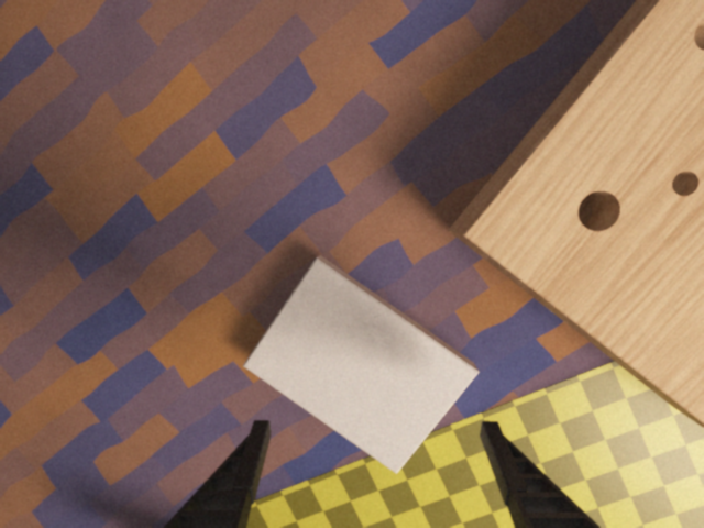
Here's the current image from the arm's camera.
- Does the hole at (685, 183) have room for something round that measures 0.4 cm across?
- yes
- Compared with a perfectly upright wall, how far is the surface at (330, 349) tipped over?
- approximately 90°
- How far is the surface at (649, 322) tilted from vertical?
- approximately 90°
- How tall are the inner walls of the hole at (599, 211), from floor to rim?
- approximately 1.9 cm
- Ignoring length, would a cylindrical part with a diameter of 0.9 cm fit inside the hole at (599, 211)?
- yes
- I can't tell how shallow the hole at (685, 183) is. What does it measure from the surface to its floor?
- approximately 0.5 cm
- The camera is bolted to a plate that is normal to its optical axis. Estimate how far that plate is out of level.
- approximately 9°
